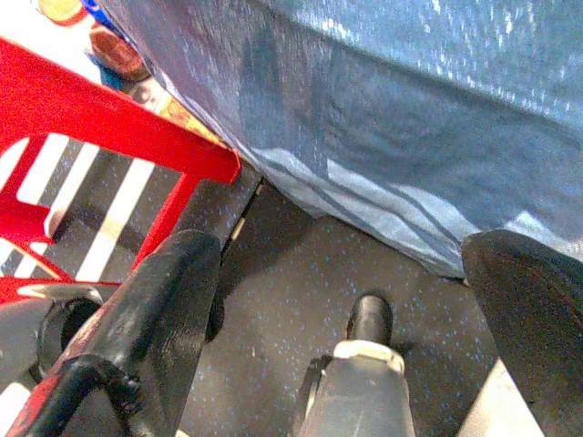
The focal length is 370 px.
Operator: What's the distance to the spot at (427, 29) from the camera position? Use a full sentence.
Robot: The distance from the camera to the spot at (427, 29) is 0.135 m.
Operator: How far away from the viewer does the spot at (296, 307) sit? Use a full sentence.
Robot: Along the camera's viewing axis, the spot at (296, 307) is 0.646 m out.
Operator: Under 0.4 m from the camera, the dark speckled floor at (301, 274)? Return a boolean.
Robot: False
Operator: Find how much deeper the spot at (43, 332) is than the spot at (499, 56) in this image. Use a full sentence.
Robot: Seen from the camera, the spot at (43, 332) lies further off than the spot at (499, 56) by about 0.203 m.
